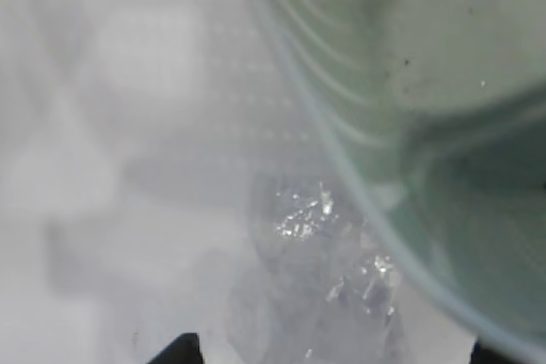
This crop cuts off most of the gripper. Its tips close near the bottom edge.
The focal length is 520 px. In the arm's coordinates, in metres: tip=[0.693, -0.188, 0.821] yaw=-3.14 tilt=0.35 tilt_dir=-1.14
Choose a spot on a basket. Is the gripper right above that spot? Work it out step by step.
Basket: pixel (507, 193)
Where the gripper would land: (345, 314)
Error right in the picture ≈ 0.043 m
Error up in the picture ≈ 0.035 m
Picture right, in the arm's axes = (cos(yaw), sin(yaw)) = (cos(-3.14), sin(-3.14)) = (-1.000, -0.002)
Picture up, in the arm's axes = (-sin(yaw), cos(yaw)) = (0.002, -1.000)
Move = error right · picture right + error up · picture up = 0.043 · (-1.000, -0.002) + 0.035 · (0.002, -1.000) = (-0.043, -0.035) m
Goal = tip + move = (0.693, -0.188) + (-0.043, -0.035) = (0.650, -0.223) m
Length of the move = √((-0.043)² + (-0.035)²) = 0.055 m
Lined up (within 0.02 m)? 0.055 ≥ 0.02, so no
